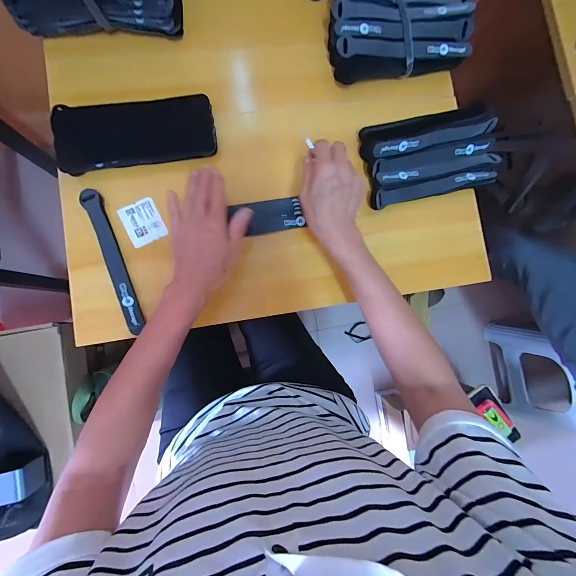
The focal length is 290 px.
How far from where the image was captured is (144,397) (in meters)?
0.30

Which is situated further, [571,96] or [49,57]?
[571,96]

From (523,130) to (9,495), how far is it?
1.64 m

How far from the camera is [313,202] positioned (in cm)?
34.6

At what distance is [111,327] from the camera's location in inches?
16.40

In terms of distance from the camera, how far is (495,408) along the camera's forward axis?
72.4cm

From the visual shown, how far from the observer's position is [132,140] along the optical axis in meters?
0.40

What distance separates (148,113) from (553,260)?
782 mm

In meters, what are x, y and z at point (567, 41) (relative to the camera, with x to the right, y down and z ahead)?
(0.469, -0.414, 0.487)

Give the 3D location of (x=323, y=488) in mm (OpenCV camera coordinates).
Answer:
(29, 161, 234)

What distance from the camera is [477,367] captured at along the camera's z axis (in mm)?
987

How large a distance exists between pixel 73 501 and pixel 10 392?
390 millimetres

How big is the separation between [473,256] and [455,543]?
1.211 feet

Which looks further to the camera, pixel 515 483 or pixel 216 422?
pixel 216 422

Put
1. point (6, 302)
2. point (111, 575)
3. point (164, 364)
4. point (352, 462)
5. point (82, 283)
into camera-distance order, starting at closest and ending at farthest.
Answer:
1. point (111, 575)
2. point (352, 462)
3. point (164, 364)
4. point (82, 283)
5. point (6, 302)

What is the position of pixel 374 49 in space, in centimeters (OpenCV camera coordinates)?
(12.3, -33.9, 41.4)

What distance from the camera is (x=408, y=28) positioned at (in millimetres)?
418

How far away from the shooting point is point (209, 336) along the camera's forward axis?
503 mm

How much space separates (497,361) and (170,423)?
988 millimetres

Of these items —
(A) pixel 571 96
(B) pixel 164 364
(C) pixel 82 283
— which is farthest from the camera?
(A) pixel 571 96

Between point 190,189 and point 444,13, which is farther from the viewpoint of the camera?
point 444,13

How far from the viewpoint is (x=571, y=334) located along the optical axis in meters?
0.61

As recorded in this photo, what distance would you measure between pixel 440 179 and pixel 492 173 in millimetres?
83
